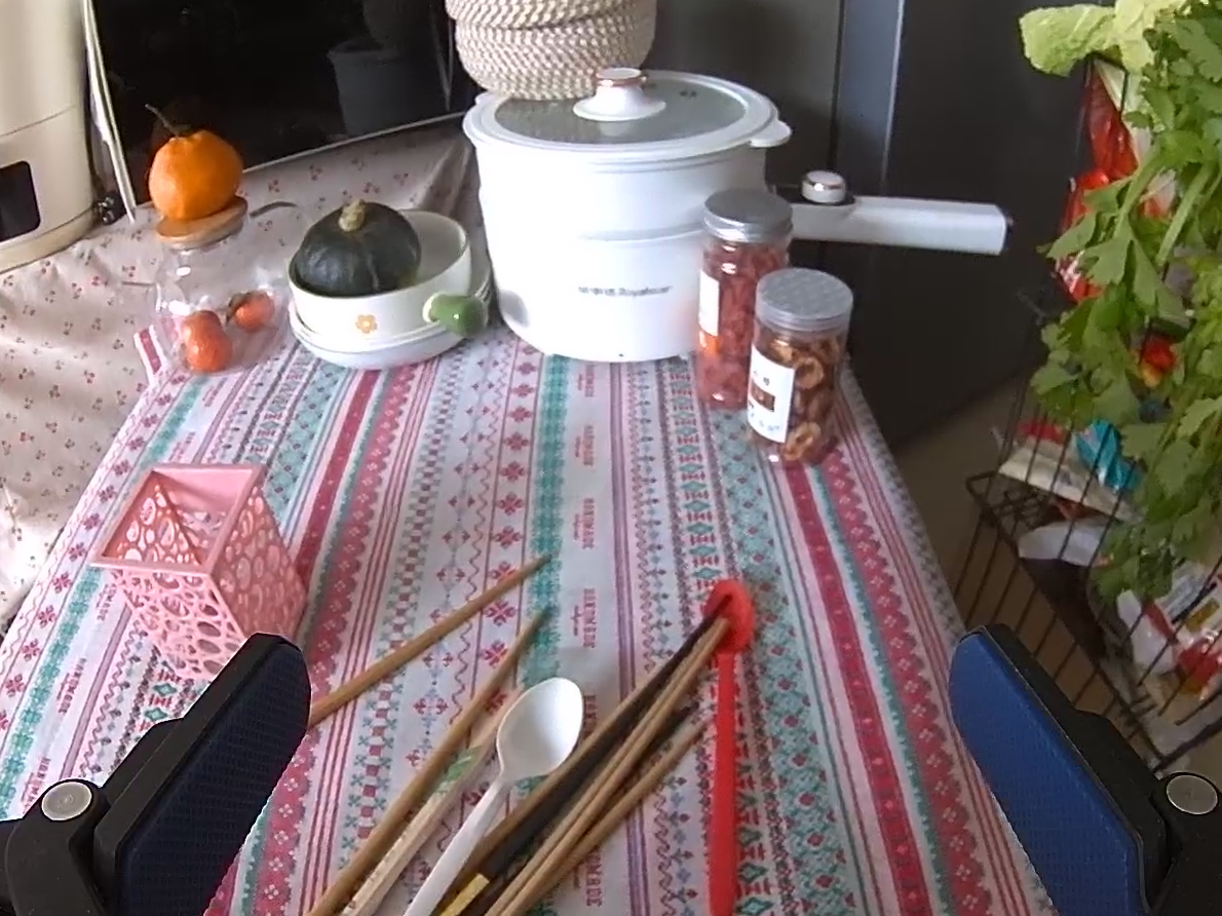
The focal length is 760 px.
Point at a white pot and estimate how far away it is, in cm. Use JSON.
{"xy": [595, 188], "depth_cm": 48.7}
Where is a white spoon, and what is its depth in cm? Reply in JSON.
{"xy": [538, 730], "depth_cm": 34.0}
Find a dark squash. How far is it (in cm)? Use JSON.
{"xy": [361, 249], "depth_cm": 55.3}
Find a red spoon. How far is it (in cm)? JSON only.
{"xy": [726, 601], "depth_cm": 40.4}
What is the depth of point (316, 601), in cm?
40.8
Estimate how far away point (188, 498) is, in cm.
36.1
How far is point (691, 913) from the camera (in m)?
0.268
